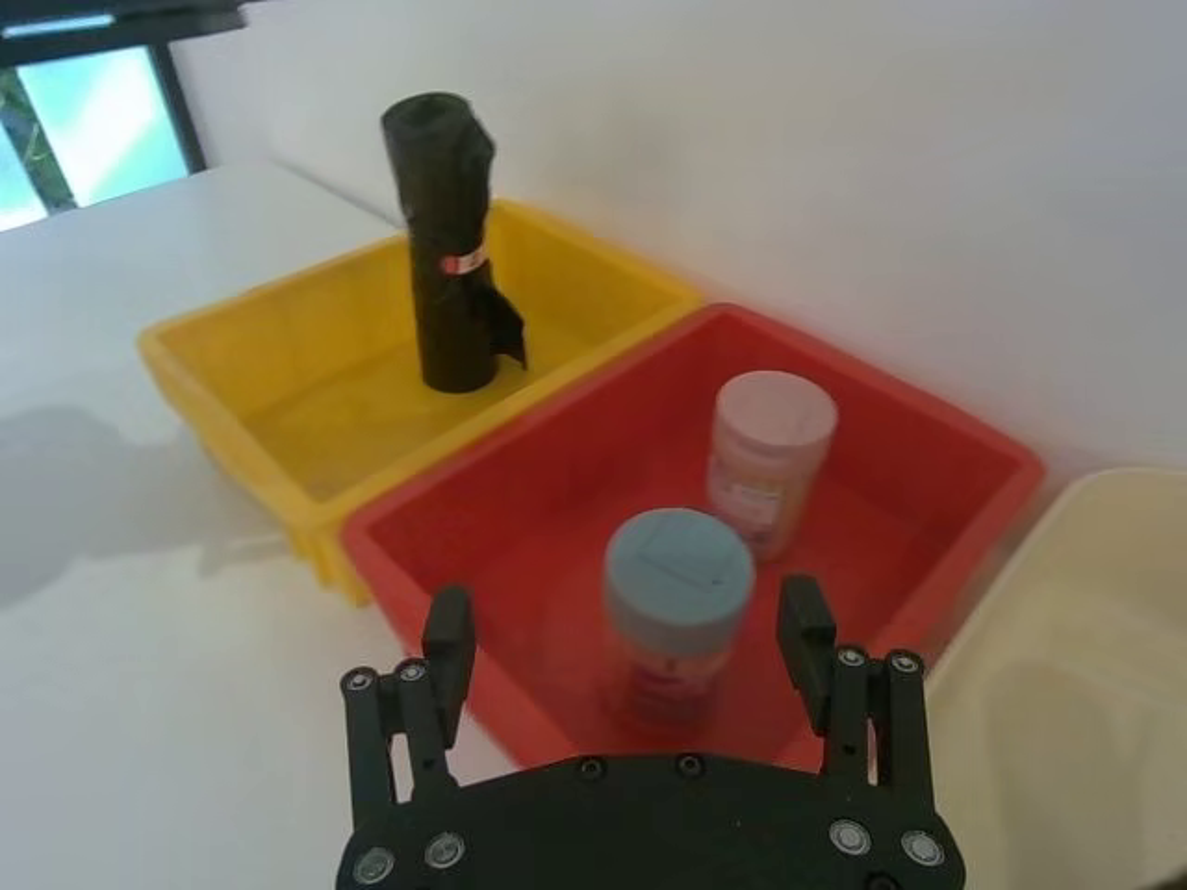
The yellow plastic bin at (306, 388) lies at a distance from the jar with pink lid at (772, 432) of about 27.8 centimetres.
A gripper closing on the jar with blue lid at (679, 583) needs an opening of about 4.3 centimetres.
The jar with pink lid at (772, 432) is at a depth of 29.5 centimetres.
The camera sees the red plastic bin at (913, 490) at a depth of 34.9 centimetres.
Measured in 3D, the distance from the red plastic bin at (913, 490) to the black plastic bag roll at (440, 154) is 27.2 centimetres.
